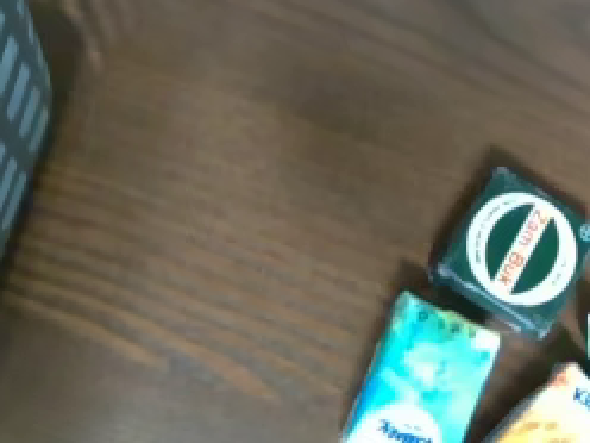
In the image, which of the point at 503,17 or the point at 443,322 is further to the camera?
the point at 503,17

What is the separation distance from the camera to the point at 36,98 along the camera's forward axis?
33.8cm

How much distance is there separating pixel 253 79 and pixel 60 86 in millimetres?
100

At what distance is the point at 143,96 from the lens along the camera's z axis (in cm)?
40.9

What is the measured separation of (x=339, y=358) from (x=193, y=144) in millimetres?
132

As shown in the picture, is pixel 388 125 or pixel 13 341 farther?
pixel 388 125

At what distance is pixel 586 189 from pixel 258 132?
17.9cm

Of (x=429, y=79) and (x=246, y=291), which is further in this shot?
(x=429, y=79)

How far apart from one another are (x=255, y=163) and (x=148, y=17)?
99 millimetres

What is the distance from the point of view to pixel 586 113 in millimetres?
417

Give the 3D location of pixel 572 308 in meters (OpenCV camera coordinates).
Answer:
(0.144, 0.045, 0.393)

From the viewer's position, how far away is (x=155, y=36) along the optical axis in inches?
16.39

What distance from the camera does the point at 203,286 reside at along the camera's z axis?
389mm

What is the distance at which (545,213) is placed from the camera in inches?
14.80

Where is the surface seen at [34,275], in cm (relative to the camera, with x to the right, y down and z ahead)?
(-12.7, 2.6, 38.7)

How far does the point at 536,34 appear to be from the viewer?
1.398 feet

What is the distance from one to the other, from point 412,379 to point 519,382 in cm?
6.8

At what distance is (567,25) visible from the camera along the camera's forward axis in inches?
16.86

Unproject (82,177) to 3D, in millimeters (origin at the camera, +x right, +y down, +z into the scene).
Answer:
(-107, -22, 398)

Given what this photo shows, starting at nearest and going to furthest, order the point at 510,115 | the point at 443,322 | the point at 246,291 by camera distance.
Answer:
the point at 443,322 < the point at 246,291 < the point at 510,115

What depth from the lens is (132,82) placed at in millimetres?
410

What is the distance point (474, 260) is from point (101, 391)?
190 mm

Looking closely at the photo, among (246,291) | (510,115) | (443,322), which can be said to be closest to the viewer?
(443,322)
